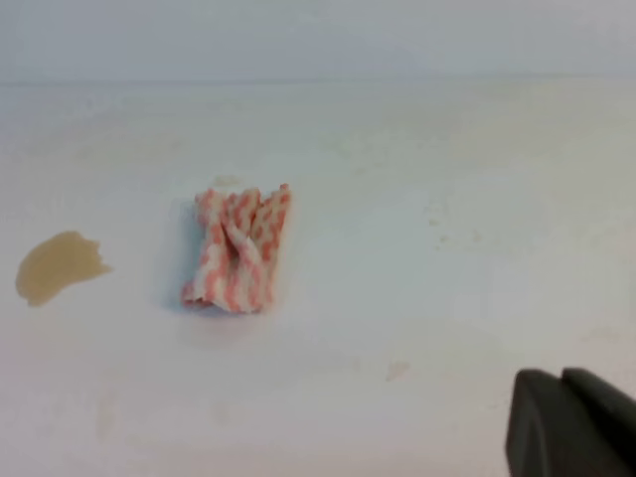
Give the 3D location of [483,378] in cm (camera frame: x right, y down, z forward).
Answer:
(9.2, 6.4, 31.6)

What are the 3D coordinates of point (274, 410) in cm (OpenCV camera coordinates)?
(-1.7, 7.9, 31.0)

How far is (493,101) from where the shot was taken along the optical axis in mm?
534

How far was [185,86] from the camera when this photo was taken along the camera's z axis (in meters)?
0.617

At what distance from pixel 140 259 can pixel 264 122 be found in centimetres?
19.8

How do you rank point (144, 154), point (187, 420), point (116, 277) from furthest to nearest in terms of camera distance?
point (144, 154) > point (116, 277) > point (187, 420)

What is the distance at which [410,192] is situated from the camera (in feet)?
1.456

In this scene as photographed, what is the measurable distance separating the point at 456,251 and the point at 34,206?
1.031ft

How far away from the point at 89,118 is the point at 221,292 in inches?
12.15

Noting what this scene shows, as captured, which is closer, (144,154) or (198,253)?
(198,253)

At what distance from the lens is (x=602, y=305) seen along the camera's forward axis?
348 millimetres

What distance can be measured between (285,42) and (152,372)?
1.229ft

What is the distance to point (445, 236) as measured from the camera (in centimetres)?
40.4

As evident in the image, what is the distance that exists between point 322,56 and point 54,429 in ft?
1.382

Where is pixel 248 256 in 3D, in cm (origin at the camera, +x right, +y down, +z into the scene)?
(-3.6, 0.0, 37.2)

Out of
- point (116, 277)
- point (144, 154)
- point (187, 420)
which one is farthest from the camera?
point (144, 154)

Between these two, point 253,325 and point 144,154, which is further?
point 144,154

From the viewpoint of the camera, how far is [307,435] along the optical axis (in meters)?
0.298

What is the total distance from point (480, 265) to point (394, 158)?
0.137 meters

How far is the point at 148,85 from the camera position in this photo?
62.6 cm

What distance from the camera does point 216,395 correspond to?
0.320m

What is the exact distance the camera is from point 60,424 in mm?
313

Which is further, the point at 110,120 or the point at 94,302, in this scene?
the point at 110,120
